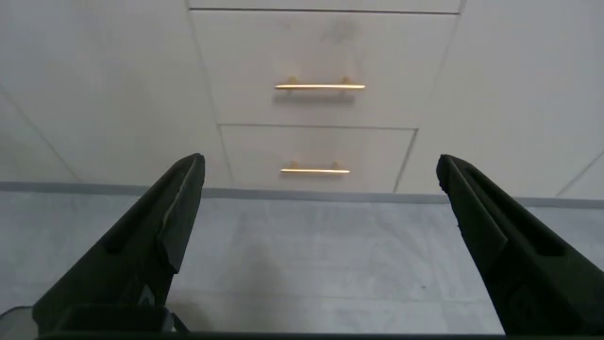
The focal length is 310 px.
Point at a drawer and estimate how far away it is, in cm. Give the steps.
Location: (265, 47)
Opposite edges: (206, 66), (437, 71)
Apparent span = sqrt((437 - 206)^2 + (71 - 66)^2) = 231 px
True span: about 41.8 cm
Distance = focal length * true span / apparent span = 310 * 41.8 / 231 = 56.1 cm
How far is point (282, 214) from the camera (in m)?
0.81
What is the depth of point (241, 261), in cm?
73.4
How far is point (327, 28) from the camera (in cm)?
50.0
